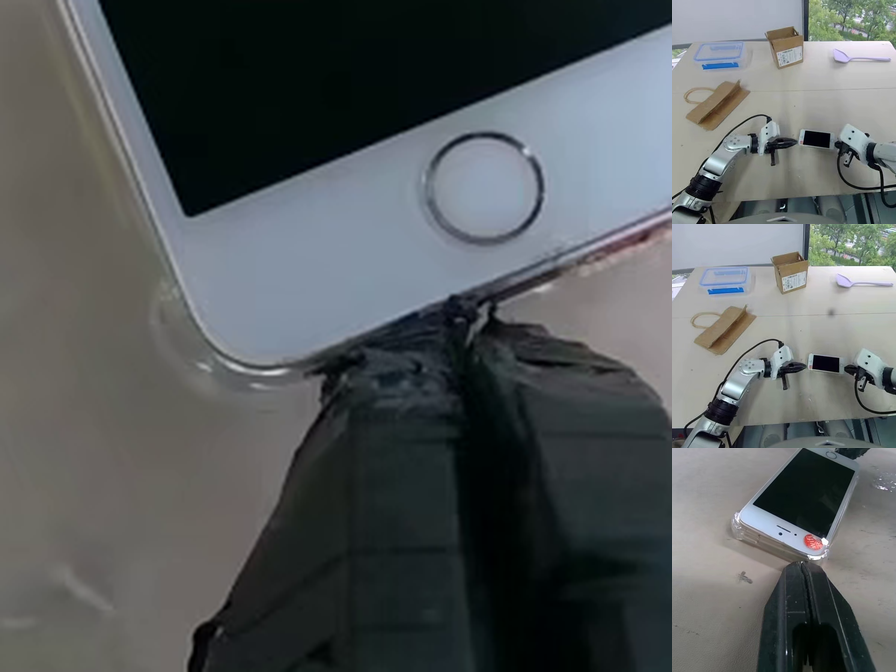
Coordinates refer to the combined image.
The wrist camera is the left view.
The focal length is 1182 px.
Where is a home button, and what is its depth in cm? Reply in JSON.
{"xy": [482, 185], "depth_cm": 10.3}
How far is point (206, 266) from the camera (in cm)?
10.1
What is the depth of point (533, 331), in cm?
9.6
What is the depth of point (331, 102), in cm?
10.3
